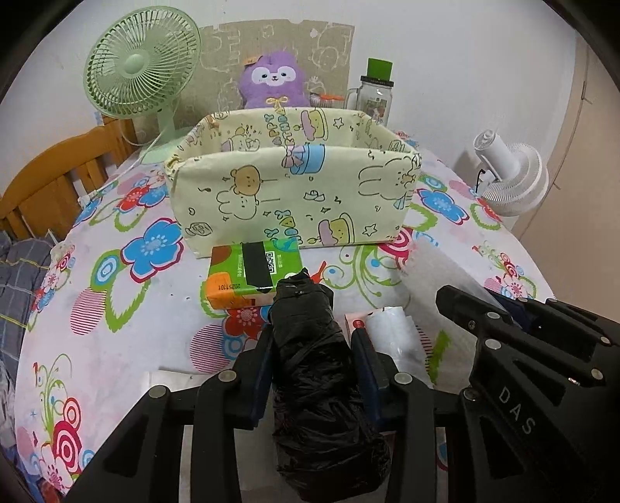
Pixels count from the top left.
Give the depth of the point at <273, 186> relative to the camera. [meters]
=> Close to 0.157 m.
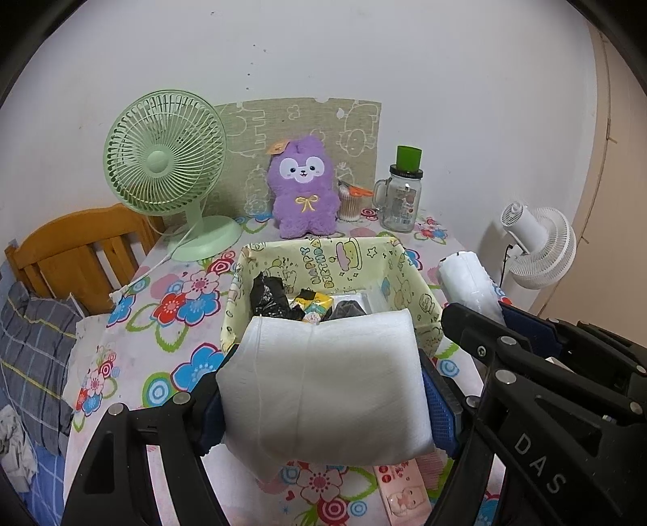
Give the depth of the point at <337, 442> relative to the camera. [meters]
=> Close to 0.073 m.
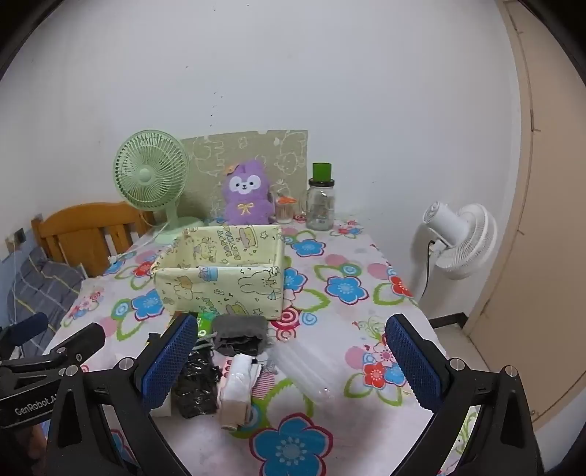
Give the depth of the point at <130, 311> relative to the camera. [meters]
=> Close to 0.334 m.
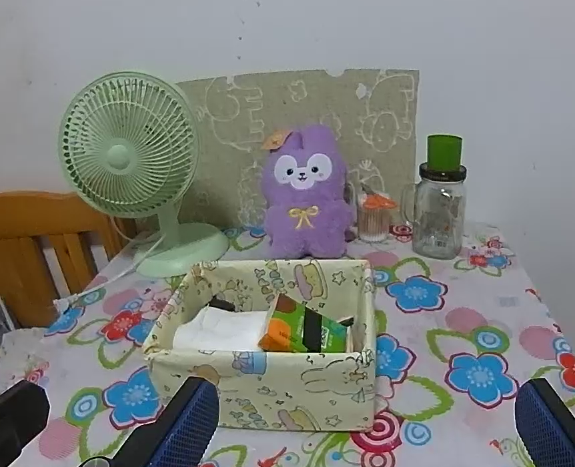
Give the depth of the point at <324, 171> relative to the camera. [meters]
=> Close to 0.636 m.
